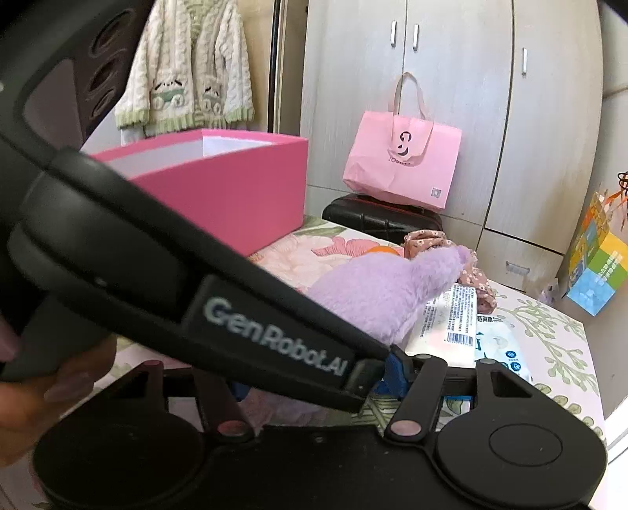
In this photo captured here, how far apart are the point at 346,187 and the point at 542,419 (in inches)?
40.59

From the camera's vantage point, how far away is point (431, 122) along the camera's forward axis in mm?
780

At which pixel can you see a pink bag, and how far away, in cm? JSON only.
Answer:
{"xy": [400, 165], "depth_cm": 77.4}

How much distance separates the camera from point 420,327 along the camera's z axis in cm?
16.7

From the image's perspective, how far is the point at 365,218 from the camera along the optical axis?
812 millimetres

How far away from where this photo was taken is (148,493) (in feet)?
0.108

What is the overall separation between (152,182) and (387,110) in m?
0.877

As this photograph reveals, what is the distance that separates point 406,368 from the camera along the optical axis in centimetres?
10.0

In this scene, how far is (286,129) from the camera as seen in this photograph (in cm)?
115.5

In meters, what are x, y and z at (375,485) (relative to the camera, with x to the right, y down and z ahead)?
(0.010, 0.037, 0.041)

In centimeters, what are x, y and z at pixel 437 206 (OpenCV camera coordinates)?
(32.8, -19.8, 74.3)

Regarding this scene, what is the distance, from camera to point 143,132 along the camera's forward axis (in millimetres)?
801

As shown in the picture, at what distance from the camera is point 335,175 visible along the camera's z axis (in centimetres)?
100.7

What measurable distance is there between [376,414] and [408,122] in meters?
0.842

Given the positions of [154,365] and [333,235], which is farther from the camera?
[333,235]

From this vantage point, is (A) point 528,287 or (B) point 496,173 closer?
(B) point 496,173

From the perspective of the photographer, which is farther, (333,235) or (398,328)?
(333,235)

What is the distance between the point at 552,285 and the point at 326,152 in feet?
3.097
